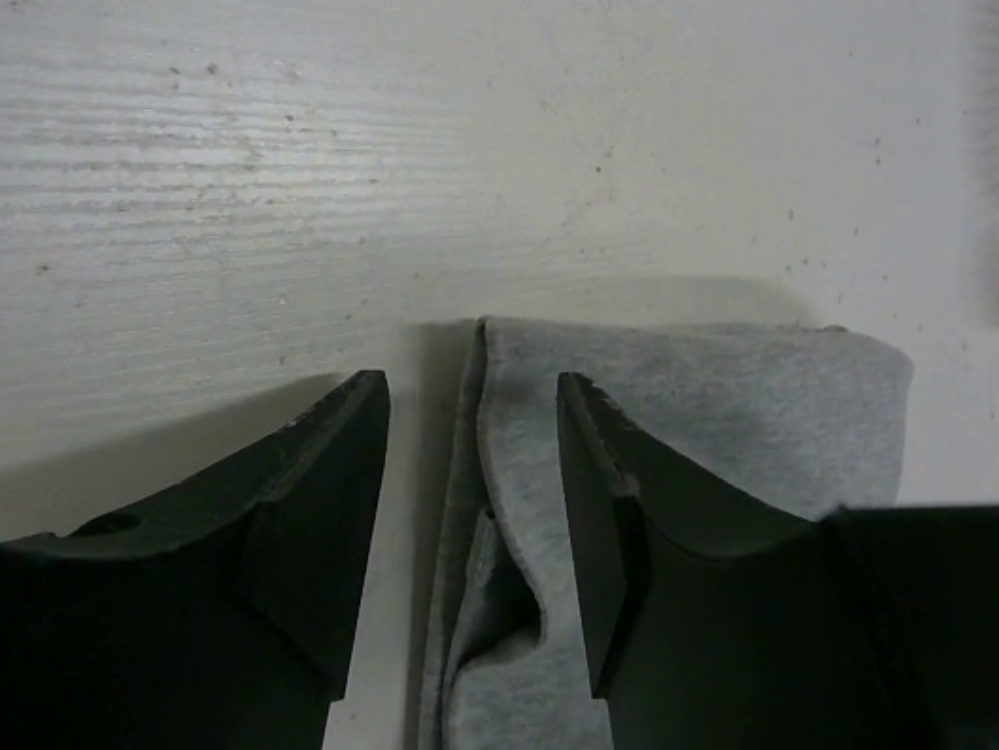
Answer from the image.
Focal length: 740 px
Could you work out how far sideways the hand must move to line up with the grey fabric at (790, 410)?
Right 9.1 centimetres.
Find the depth of the grey fabric at (790, 410).
Approx. 21.2 centimetres.
